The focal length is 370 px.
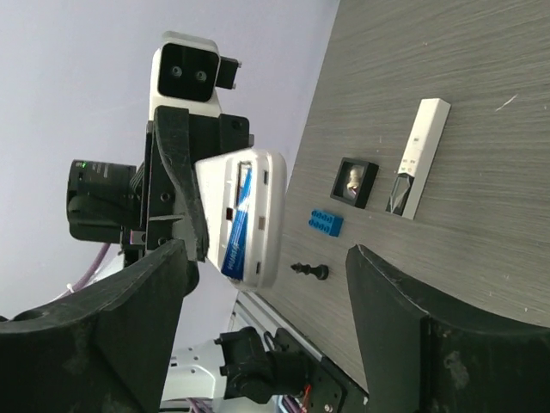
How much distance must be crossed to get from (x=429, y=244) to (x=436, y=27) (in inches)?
12.05

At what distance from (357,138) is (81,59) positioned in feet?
1.653

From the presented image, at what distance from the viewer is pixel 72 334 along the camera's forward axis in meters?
0.064

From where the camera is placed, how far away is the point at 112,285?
0.318ft

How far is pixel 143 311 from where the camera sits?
9.8 centimetres

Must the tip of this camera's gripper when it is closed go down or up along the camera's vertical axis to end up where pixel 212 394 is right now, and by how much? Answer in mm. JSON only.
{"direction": "down", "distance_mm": 233}

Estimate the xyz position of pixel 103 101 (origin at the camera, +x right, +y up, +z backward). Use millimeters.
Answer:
(-315, 192, -680)

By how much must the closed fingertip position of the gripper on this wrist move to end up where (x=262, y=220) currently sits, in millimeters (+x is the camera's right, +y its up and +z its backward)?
(-1, 12, 15)

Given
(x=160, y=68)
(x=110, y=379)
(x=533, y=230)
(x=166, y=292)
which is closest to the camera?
(x=110, y=379)

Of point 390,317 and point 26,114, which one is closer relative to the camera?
point 390,317

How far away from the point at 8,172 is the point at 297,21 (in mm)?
641

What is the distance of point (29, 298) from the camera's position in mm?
679

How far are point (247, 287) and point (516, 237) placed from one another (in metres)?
0.327

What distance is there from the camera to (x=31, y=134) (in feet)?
2.101

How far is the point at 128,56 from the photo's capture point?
26.94 inches

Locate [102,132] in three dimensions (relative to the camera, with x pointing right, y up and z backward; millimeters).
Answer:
(-320, 138, -687)

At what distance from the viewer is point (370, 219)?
0.540 meters

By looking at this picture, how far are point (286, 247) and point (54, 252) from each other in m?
0.436

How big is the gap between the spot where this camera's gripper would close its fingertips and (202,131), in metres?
0.146

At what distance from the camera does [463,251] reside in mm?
402

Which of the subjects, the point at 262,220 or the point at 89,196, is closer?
the point at 262,220

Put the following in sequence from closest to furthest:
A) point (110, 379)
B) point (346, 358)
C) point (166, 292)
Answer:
point (110, 379) → point (166, 292) → point (346, 358)

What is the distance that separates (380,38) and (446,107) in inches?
9.10

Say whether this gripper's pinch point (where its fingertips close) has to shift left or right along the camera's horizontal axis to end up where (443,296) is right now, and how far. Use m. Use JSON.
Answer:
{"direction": "right", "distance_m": 0.045}

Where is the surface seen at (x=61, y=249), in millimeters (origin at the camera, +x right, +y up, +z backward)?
(-399, -81, -688)

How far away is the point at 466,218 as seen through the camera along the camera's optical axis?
40.9cm

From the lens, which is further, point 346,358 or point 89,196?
point 346,358
